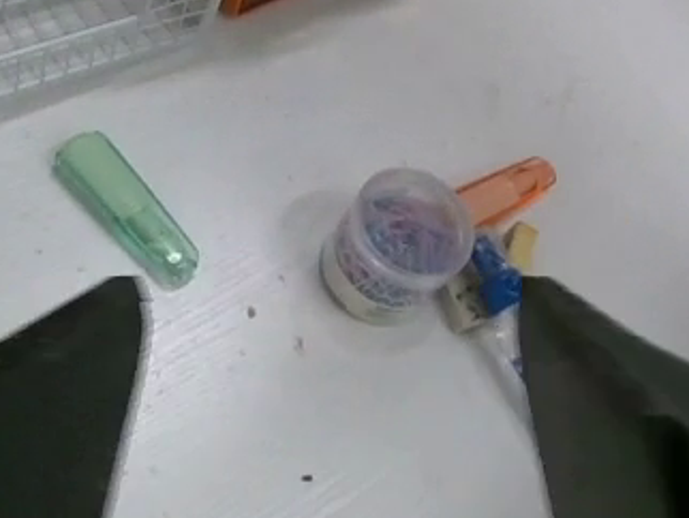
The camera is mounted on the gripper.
[request] Should the camera swing right or left to bring the orange highlighter at pixel (518, 185) toward the centre of the view?
1) left 2) right
[reply] 2)
[request] Suppose a robot must pull the orange highlighter at pixel (518, 185), not push it, so it ends up further off-centre in the image. Which side of the orange highlighter at pixel (518, 185) should the gripper hold, right or left?
1) right 2) left
[reply] 1)
[request] Suppose a check flags an error unless the green highlighter at pixel (90, 168) sits left of the gripper from the camera's view. Would the check pass?
1) no 2) yes
[reply] 2)
[request] Swiping the green highlighter at pixel (90, 168) toward the gripper: right or left, from the camera's view?
1) left 2) right
[reply] 2)
